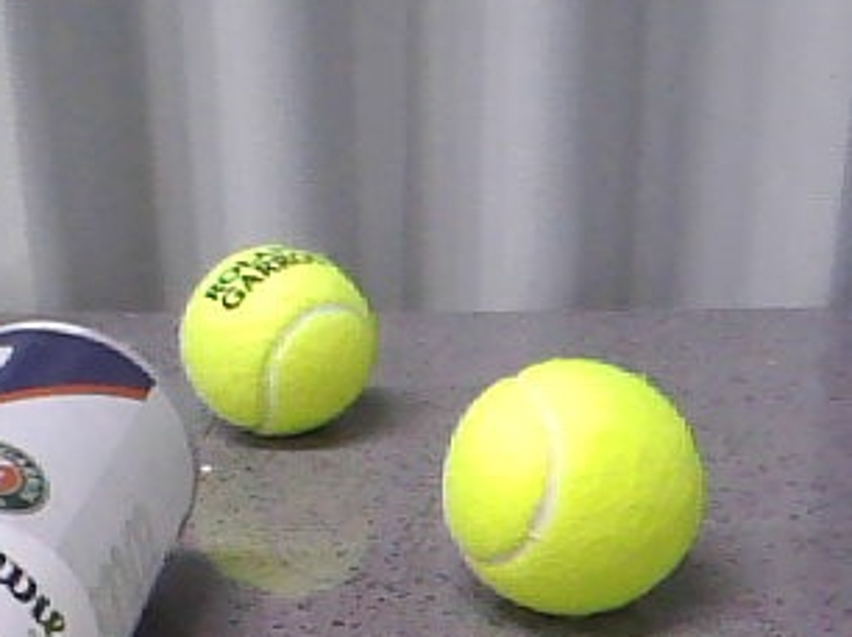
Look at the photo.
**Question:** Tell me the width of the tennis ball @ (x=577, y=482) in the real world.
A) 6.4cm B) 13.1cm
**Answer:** A

